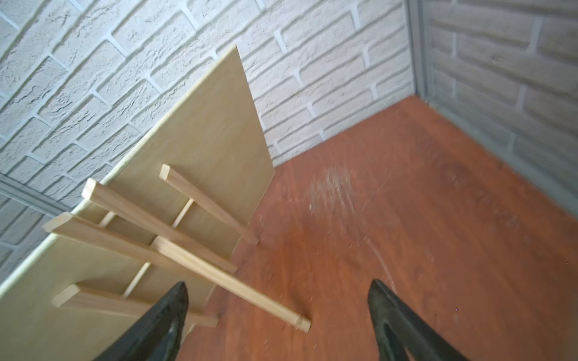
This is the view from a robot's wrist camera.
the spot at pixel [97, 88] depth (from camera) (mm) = 503
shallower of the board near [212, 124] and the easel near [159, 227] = easel
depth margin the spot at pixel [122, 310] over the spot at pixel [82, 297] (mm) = 34
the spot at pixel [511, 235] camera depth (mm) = 289
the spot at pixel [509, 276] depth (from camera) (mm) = 267
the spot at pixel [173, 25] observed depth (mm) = 442
